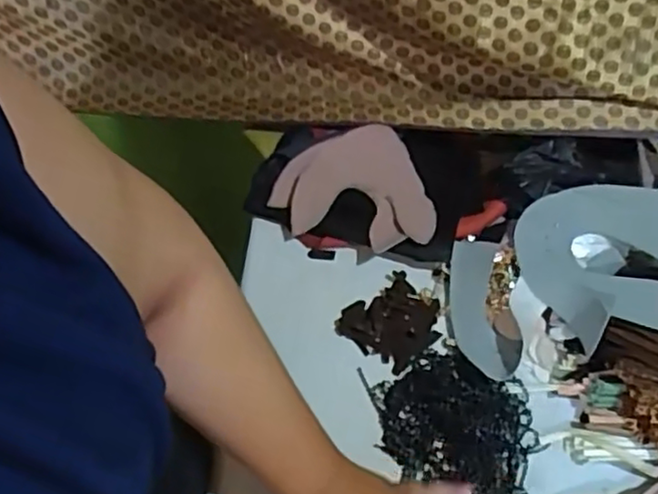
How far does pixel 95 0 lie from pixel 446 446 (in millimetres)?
683

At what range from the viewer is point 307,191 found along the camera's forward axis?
773mm

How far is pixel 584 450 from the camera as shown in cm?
64.3

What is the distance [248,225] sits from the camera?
2.582ft

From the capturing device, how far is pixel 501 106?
816 mm

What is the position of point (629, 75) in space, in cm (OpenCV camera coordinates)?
(34.8, -19.9, 75.8)

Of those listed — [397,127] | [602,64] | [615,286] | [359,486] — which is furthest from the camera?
[397,127]

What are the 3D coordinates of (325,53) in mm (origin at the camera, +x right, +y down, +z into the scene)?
(-5, -251, 848)

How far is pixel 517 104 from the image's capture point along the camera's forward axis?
0.812 meters

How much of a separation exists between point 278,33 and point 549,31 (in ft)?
1.093

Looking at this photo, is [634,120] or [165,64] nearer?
[634,120]

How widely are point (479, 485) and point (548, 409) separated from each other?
116 mm

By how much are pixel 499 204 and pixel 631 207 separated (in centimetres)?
14.2

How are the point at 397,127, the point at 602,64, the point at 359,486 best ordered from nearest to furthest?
1. the point at 359,486
2. the point at 602,64
3. the point at 397,127

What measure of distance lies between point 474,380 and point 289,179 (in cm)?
30.9

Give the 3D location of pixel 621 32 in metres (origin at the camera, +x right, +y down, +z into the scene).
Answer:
(0.330, -0.242, 0.739)

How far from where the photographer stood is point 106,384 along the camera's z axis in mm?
294

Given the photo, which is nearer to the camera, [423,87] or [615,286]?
[615,286]

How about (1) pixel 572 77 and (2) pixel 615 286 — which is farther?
(1) pixel 572 77

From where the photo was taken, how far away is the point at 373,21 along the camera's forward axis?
0.791 metres

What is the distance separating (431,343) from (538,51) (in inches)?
14.12

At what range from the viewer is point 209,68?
0.896m

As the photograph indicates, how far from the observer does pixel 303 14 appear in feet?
2.610
